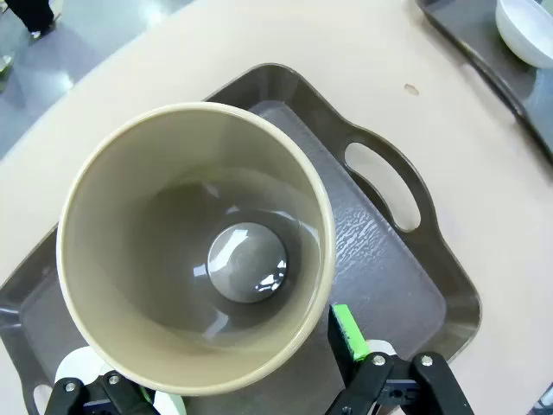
how far away is the dark textured mat at pixel [380, 269] from the camera in this shot
Give it in mm. Roughly is fine. Number only. 236
Along the viewing direction, how far away is the surface at [9, 100] (mm)? Roughly is fine. Number only. 1279
Tell me the distance between the camera and the surface at [416, 256]. Give it in mm. Roughly is fine. Number only. 235
what is distance of the surface at [487, 367] to the camera
Give it in mm. Roughly is fine. Number only. 217
Now determine: the surface at [133, 367] or the surface at [473, 122], which is farther from the camera? surface at [473, 122]
